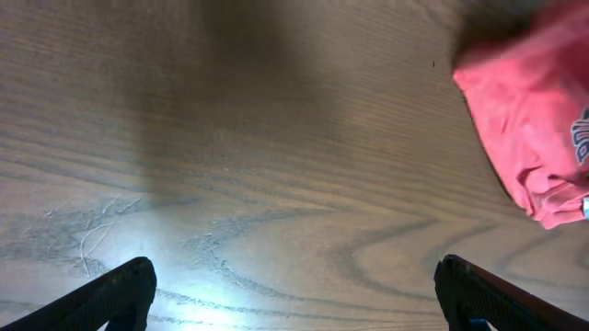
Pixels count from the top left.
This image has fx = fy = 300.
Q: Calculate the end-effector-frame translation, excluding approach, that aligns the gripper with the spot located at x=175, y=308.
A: left: 83 millimeters, then down: 106 millimeters
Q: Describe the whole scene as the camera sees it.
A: The camera looks at a brown surface with visible grain, a few pale scratches and a patch of reflected light near the bottom. A pinkish-red piece of cloth with a dark printed pattern lies at the right, partly out of frame. Two black gripper tips show at the bottom edge, one on the left and one on the right.
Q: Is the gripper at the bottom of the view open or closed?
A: Open
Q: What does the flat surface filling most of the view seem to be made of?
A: Dark brown wood
